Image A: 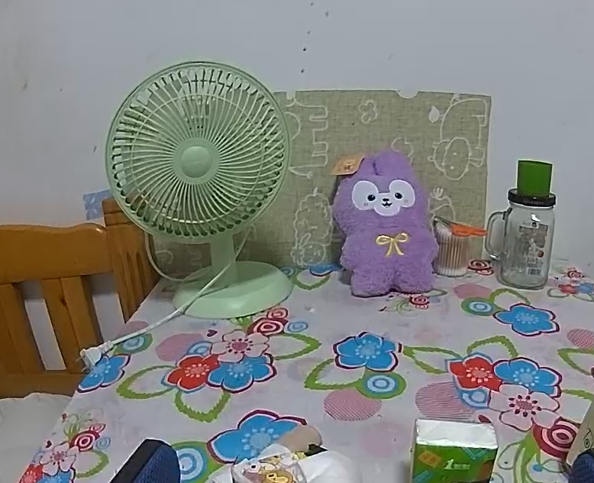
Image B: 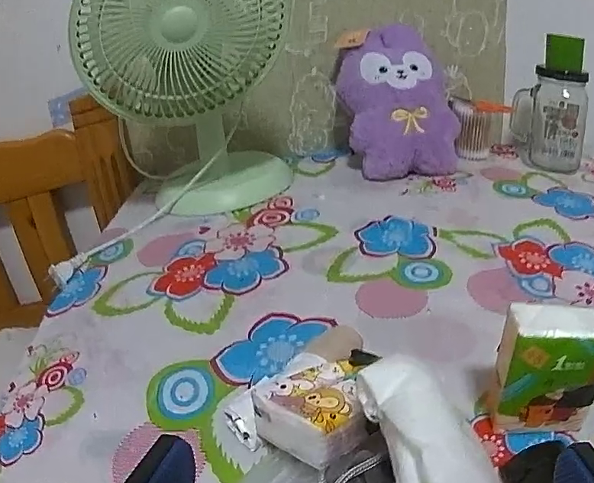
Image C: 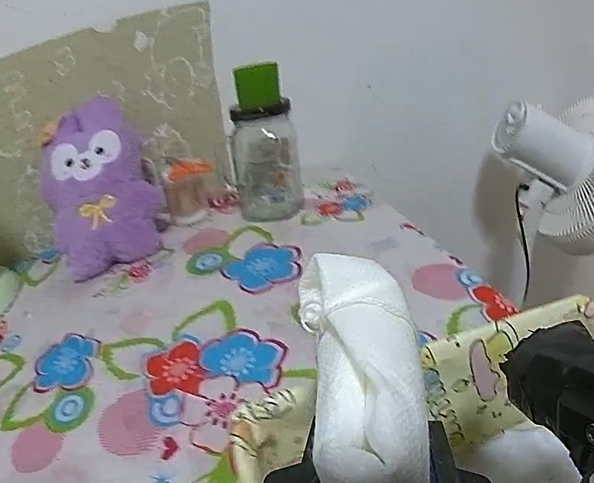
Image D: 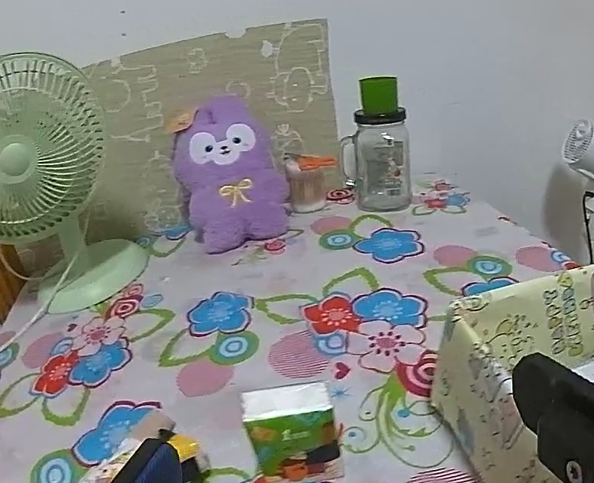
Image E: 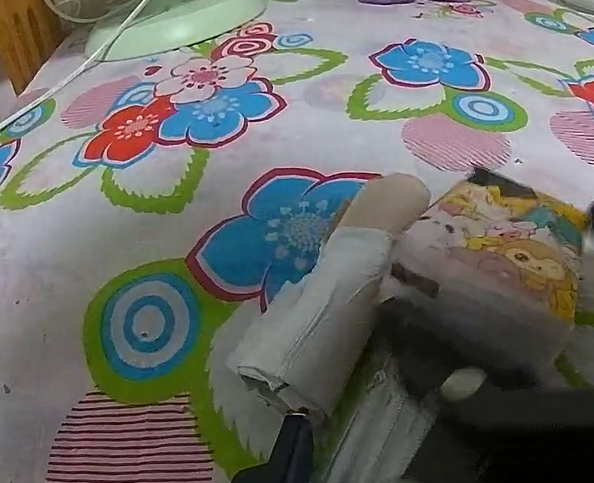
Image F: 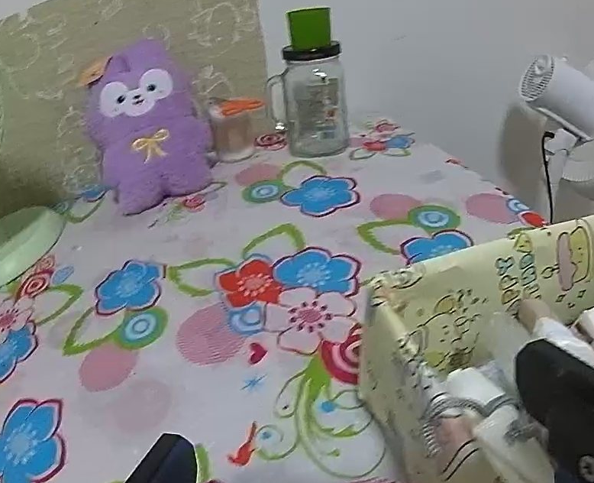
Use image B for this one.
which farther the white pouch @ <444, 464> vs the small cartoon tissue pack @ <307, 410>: The small cartoon tissue pack.
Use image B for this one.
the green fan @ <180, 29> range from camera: 39.5 cm.
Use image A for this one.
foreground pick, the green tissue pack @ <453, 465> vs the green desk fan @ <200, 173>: The green tissue pack.
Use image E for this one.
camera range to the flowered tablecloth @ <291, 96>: 26.8 cm.
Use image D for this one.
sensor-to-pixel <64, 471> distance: 31.9 cm.
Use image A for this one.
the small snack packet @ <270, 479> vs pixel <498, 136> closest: The small snack packet @ <270, 479>.
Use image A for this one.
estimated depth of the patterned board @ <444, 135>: 73.4 cm.
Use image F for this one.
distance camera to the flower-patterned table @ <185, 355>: 33.7 cm.
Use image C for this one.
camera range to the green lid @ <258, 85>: 52.3 cm.
